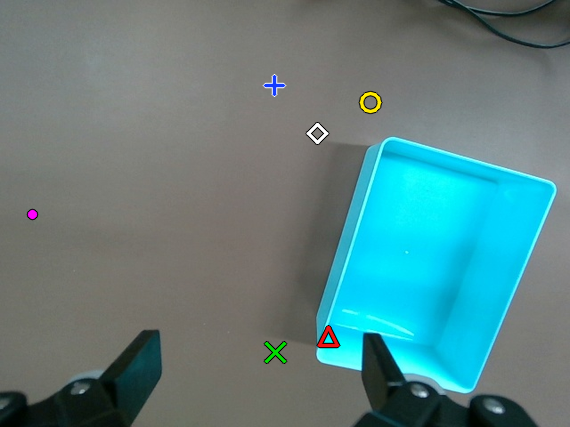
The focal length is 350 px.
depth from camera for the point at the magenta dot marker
About 0.531 meters.
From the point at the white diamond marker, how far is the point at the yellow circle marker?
Around 0.092 meters.
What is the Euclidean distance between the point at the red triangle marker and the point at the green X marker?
Roughly 0.103 meters.
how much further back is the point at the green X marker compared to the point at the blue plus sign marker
Close to 0.080 meters.
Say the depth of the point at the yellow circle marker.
It's roughly 0.516 meters from the lens.
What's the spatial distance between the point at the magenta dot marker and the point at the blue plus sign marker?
About 0.424 meters.
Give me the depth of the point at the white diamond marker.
About 0.522 meters from the camera.
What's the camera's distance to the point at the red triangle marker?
0.545 meters from the camera.
